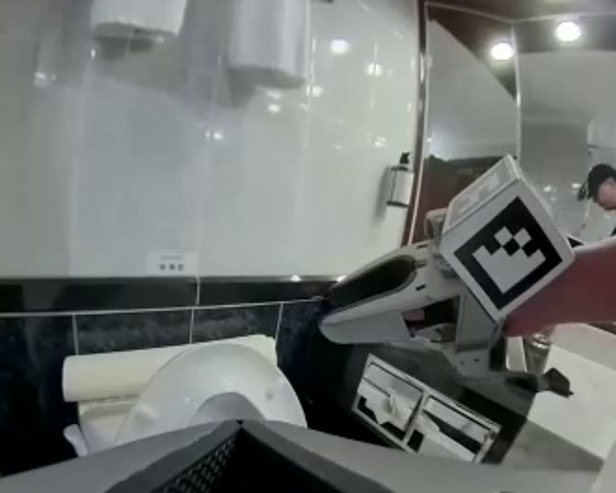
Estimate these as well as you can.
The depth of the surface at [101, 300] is 0.402 m.
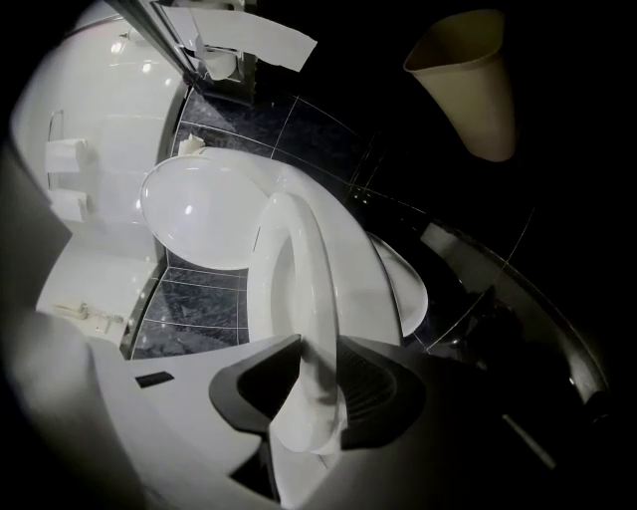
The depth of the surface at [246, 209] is 0.389 m.
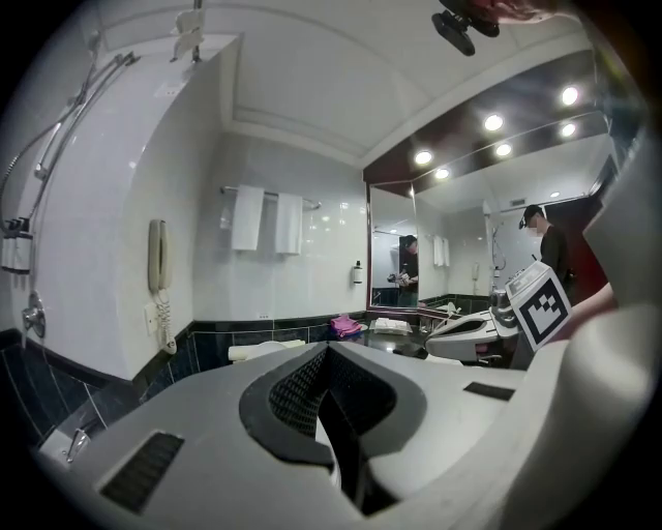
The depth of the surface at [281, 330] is 0.893 m.
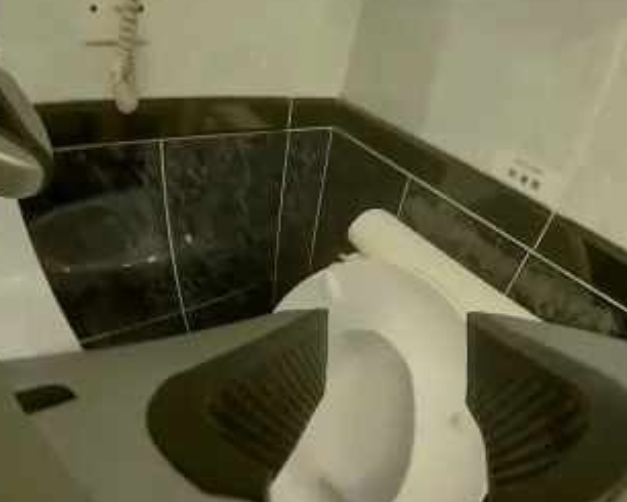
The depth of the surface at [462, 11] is 0.308 m.
